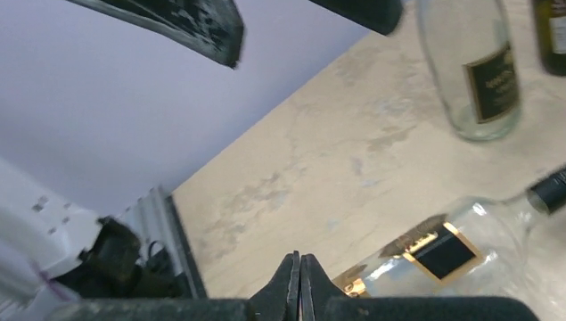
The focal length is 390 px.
Would point (146, 77) be farther from the viewpoint than point (476, 10)?
Yes
Would point (16, 220) be farther from the viewpoint than point (36, 135)?
No
Would point (488, 45) be farther from the viewpoint than point (83, 256)?
No
